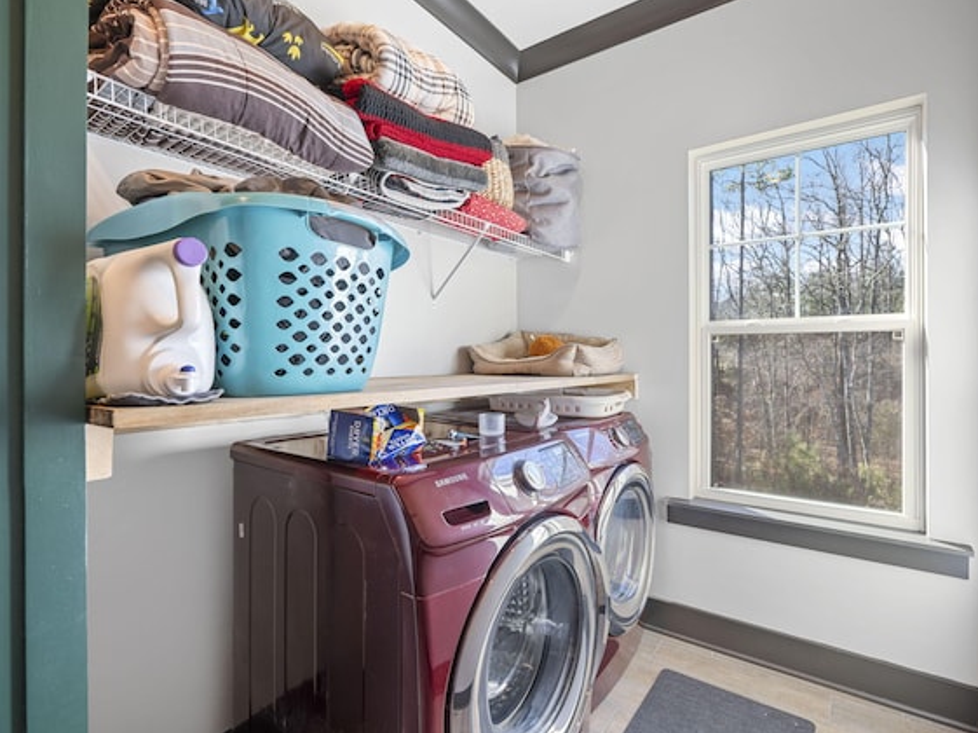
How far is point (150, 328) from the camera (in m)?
0.703
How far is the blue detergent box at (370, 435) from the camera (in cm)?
108.5
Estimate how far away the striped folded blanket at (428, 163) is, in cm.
141.0
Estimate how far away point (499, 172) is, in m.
1.828
